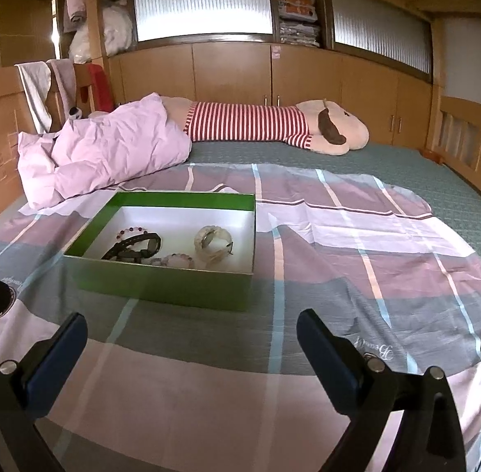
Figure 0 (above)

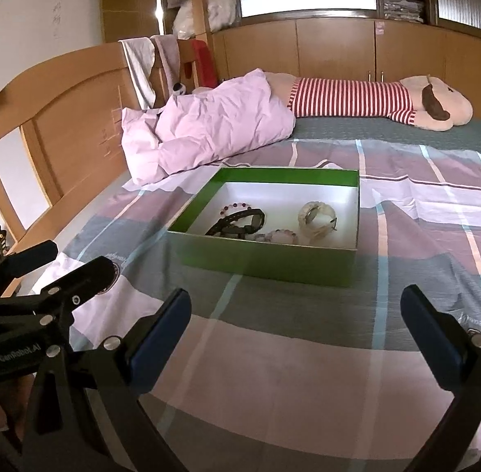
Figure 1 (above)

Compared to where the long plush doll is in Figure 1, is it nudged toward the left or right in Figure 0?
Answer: Left.
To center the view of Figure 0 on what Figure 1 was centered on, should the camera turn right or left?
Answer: Left.
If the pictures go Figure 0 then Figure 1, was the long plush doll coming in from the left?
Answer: Yes.
